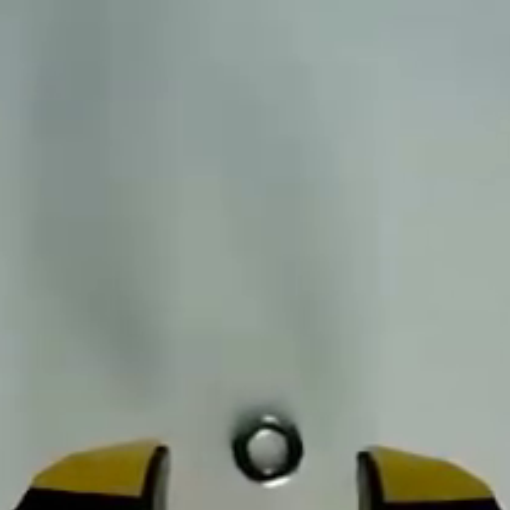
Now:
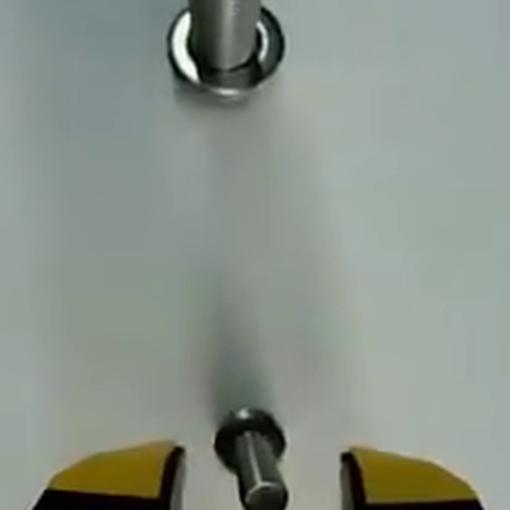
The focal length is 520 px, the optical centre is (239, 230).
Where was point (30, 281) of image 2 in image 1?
out of view
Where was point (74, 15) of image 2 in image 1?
out of view
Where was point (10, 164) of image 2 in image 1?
out of view
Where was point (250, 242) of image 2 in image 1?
out of view
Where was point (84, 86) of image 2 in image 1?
out of view
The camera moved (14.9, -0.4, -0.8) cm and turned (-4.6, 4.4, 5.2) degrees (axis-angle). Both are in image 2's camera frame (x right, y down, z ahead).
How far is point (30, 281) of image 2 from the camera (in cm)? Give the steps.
In image 1: out of view, so can't triangulate
Depth by eye ≈ 15.3 cm
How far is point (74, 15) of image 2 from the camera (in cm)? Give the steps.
In image 1: out of view, so can't triangulate
Depth by eye ≈ 17.0 cm
